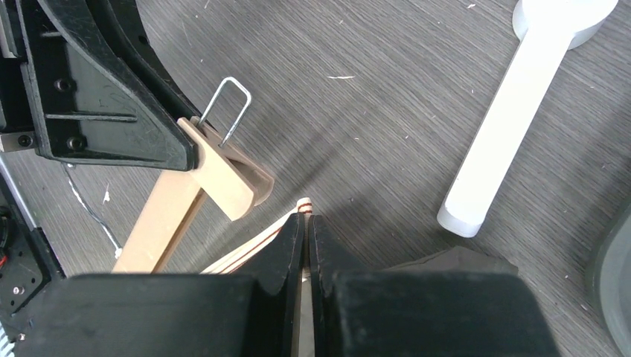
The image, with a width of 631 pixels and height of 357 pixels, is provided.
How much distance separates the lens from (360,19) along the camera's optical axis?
0.300 meters

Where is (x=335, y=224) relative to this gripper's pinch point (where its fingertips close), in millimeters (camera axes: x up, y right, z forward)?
(-18, 24, 132)

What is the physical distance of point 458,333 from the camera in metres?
0.030

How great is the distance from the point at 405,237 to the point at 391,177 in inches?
2.01

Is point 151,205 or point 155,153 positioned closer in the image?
point 155,153

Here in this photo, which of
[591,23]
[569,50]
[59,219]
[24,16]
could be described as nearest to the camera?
[24,16]

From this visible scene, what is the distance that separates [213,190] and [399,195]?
165 mm

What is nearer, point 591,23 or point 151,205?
point 151,205

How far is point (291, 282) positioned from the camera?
3.10 inches

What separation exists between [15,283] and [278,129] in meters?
0.364

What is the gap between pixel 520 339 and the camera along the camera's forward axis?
0.098ft

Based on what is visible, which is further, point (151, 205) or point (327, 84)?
point (327, 84)

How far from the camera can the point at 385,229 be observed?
0.269 metres

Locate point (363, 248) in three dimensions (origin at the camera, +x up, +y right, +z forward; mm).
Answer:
(-56, 44, 272)

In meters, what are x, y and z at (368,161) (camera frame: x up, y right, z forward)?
(0.018, 0.050, 0.280)

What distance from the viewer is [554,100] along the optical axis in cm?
24.3

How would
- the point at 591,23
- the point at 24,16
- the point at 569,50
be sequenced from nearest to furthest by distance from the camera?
the point at 24,16 < the point at 591,23 < the point at 569,50

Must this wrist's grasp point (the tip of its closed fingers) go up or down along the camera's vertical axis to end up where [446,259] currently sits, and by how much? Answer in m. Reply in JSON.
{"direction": "down", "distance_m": 0.042}

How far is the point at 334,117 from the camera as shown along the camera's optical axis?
29.5cm

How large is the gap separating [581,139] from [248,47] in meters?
0.304

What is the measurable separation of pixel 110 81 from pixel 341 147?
0.184 metres

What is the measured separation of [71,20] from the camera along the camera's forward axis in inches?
5.84

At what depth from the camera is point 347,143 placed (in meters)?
0.288

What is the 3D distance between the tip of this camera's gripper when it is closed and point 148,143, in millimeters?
86

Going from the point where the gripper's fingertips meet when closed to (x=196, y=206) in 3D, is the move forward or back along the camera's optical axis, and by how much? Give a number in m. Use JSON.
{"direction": "forward", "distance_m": 0.025}

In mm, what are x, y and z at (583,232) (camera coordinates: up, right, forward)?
(-36, 194, 226)

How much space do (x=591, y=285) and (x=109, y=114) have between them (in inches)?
11.91
